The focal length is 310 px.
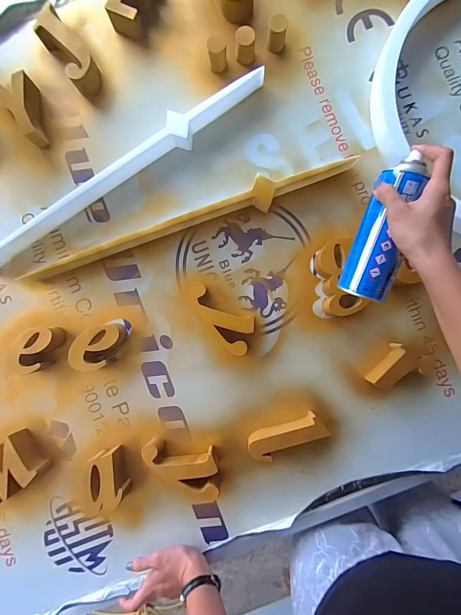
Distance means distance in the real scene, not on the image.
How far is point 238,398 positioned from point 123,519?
292 millimetres

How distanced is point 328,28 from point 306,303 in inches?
20.20

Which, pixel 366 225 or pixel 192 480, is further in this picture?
pixel 192 480

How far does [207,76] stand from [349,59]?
266 millimetres

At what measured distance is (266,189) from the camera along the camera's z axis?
1.677 feet

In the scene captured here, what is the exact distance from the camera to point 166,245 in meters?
0.552

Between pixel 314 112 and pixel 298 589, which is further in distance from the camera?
pixel 314 112

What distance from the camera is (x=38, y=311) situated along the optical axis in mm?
552

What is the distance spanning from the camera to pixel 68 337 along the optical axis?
0.560 meters

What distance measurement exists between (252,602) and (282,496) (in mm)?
1174

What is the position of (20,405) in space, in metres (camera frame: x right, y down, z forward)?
(-0.384, 0.179, 0.564)

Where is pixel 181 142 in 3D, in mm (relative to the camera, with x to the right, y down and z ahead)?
(-88, -293, 549)

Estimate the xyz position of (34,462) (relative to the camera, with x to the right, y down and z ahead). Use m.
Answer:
(-0.338, 0.267, 0.530)

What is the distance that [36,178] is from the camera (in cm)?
57.2

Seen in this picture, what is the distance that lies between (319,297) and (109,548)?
1.868 feet

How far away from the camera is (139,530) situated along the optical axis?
538 mm

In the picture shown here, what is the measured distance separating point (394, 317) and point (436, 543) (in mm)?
357

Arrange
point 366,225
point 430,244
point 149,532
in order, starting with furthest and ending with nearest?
1. point 149,532
2. point 366,225
3. point 430,244

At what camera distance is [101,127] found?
572 millimetres

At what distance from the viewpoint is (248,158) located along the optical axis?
0.562 meters

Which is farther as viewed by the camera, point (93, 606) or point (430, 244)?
point (93, 606)

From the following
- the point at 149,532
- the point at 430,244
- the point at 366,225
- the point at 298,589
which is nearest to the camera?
the point at 430,244

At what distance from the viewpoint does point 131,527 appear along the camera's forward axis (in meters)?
0.539
